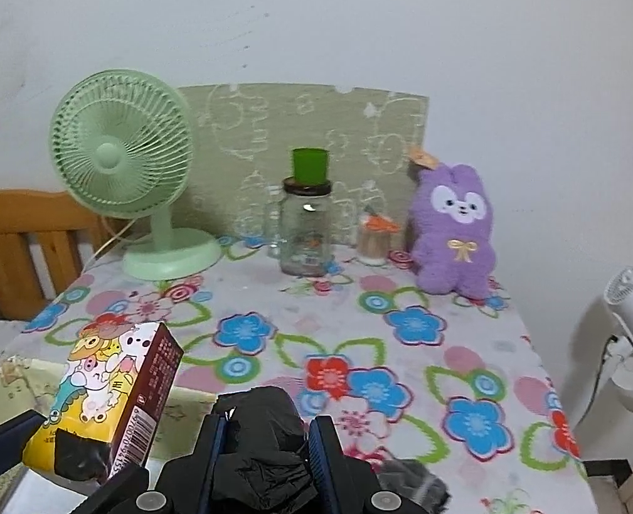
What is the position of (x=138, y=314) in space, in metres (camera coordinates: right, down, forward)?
(-0.238, 0.072, 0.478)

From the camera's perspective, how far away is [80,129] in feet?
1.375

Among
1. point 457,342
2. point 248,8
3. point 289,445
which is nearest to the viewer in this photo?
point 289,445

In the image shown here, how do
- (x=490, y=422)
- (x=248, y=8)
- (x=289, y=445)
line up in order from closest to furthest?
(x=289, y=445)
(x=490, y=422)
(x=248, y=8)

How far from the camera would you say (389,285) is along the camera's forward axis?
0.582 m

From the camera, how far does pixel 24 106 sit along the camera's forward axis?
61.8cm

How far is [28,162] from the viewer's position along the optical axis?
672mm

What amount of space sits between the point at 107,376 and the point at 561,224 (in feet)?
2.553

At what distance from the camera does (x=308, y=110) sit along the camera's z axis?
0.624 metres

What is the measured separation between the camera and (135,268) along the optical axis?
22.55 inches

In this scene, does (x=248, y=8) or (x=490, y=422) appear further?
(x=248, y=8)

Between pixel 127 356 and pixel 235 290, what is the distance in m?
0.410

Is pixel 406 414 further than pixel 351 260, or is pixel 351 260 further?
pixel 351 260

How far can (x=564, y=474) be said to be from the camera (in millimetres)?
279

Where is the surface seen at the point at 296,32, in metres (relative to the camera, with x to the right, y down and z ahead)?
(-0.020, -0.376, 0.565)

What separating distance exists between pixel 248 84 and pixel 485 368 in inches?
22.00

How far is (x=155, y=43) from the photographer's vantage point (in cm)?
57.6

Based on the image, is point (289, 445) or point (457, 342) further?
point (457, 342)

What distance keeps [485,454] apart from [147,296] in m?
0.479

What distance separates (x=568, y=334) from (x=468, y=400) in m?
0.562

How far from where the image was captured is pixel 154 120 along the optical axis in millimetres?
429

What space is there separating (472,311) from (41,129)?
2.899 feet

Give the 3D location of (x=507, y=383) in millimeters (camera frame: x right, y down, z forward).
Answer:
(229, 136, 398)
